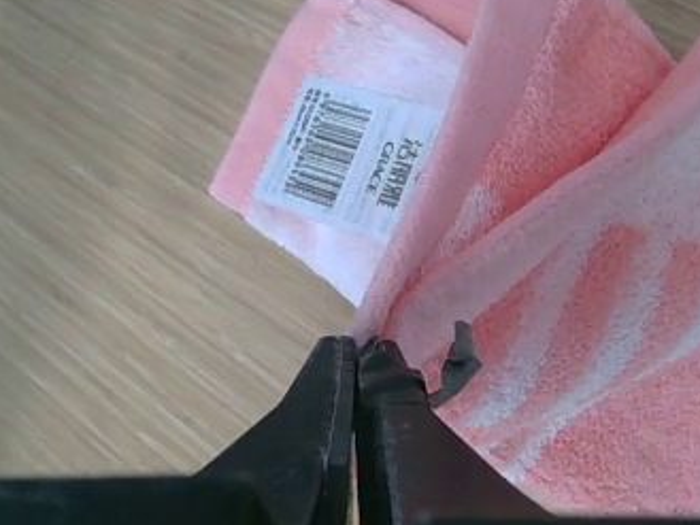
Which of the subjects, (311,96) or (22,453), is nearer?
(311,96)

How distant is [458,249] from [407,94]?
11.0 cm

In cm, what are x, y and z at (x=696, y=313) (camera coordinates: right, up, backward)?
(10.3, -1.5, -24.4)

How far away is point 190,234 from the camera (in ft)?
1.196

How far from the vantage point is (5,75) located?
0.411 metres

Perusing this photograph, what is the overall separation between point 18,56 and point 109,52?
0.201ft

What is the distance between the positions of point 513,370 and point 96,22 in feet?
0.811

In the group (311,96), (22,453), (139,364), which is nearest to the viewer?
(311,96)

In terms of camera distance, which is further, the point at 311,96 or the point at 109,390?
the point at 109,390

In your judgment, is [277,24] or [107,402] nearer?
[277,24]

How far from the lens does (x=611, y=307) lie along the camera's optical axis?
0.250 m

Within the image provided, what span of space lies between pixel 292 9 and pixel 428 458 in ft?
0.861

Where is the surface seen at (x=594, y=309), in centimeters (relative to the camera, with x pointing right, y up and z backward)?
(7.4, -1.4, -25.1)

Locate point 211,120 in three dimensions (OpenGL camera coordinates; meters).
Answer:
(-0.058, 0.060, -0.349)

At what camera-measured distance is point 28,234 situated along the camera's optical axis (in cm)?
41.9

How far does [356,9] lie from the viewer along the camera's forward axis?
0.978 feet

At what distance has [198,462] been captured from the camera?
0.381m

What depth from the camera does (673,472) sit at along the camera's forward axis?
25.0 cm

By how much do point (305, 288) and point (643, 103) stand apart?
156mm

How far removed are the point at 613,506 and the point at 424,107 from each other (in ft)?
0.870

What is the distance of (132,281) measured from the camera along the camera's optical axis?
1.267 ft

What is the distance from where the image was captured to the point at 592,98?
0.738ft

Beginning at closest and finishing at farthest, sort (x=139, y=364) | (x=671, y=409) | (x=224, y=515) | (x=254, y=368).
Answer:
(x=224, y=515) → (x=671, y=409) → (x=254, y=368) → (x=139, y=364)
